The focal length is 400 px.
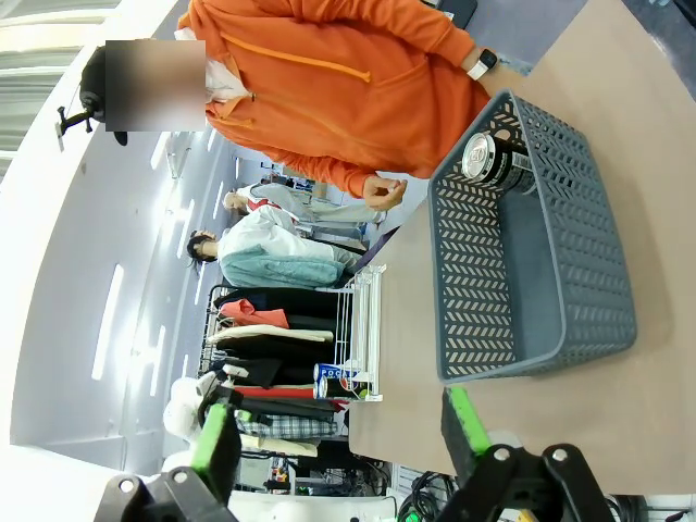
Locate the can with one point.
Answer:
(491, 158)

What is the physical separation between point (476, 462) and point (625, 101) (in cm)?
43.4

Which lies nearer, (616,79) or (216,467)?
(216,467)

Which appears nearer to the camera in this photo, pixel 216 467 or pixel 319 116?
pixel 216 467

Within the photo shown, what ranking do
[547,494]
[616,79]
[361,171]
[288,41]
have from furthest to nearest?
[361,171] → [288,41] → [616,79] → [547,494]

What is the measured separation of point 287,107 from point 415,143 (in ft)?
0.84

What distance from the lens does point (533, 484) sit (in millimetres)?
84

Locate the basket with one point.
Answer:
(522,260)

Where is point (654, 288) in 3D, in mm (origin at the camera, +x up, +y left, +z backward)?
(-14, -291, -289)

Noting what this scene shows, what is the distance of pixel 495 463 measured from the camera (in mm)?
89

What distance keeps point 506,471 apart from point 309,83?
70.7 cm

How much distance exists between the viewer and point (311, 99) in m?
0.68

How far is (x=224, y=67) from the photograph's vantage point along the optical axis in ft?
2.11

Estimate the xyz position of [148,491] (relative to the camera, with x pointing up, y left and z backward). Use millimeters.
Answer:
(-55, 49, -81)

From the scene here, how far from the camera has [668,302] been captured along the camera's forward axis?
27.2 cm

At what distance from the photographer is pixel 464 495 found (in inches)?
3.20

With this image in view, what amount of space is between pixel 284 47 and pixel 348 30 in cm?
12.1

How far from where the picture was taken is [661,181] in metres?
0.29

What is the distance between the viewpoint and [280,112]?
71.6 cm
